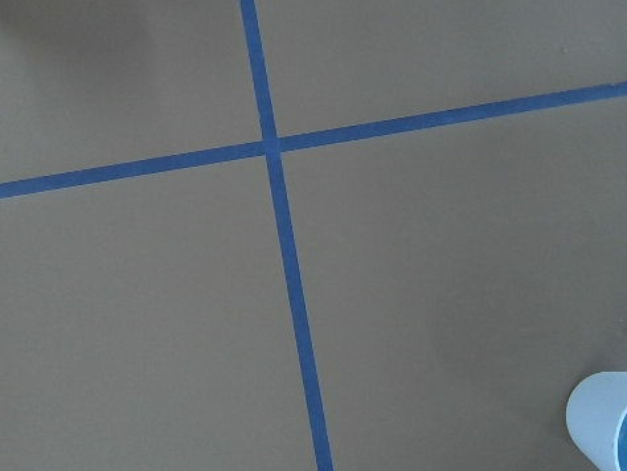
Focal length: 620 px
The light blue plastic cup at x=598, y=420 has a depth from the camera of 0.35 m.
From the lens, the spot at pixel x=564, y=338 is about 0.41 m away.
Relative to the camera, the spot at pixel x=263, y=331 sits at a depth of 0.40 m.
